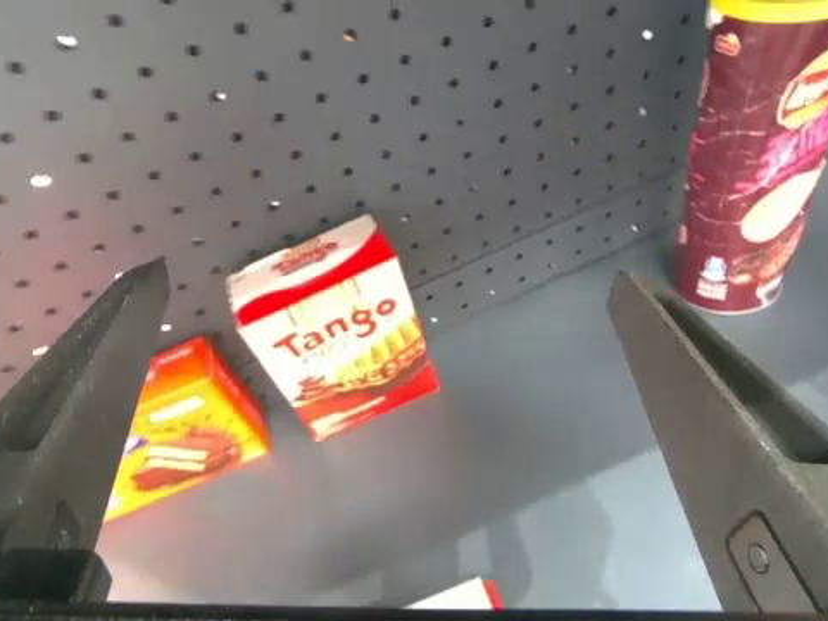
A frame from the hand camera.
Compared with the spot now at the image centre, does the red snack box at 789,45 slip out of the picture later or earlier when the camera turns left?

earlier

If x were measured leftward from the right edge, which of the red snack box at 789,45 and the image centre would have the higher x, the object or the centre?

the centre

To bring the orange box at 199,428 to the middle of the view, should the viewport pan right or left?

left

